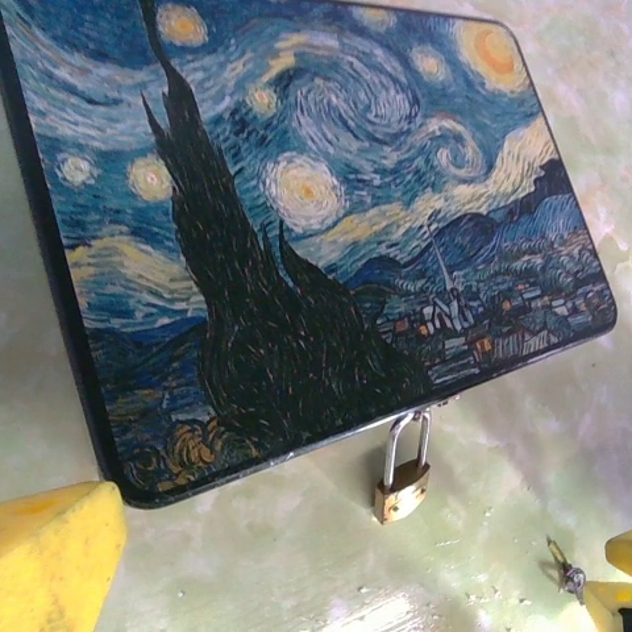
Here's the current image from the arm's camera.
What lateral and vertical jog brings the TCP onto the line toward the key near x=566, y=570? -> right 11.6cm; down 22.1cm
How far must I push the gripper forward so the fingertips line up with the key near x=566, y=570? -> ~13.4cm
